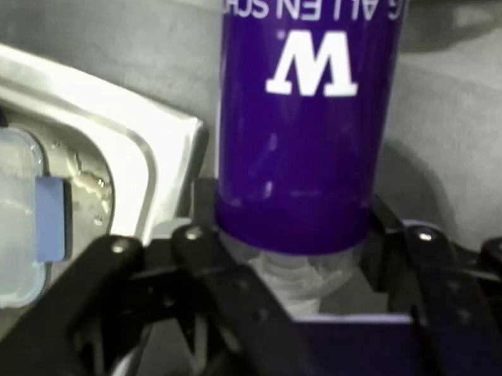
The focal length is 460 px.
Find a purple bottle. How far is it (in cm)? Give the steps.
Position in the image: (308, 138)
Edges: (219, 118), (385, 123)
Apparent size = sqrt((385 - 219)**2 + (123 - 118)**2) = 166 px
Real size ~ 4.7 cm
Depth = focal length * real size / apparent size = 460 * 4.7 / 166 = 13.0 cm
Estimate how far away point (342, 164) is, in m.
0.127
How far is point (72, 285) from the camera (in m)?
0.101
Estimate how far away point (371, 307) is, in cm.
24.7
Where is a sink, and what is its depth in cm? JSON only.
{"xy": [168, 146], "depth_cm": 27.4}
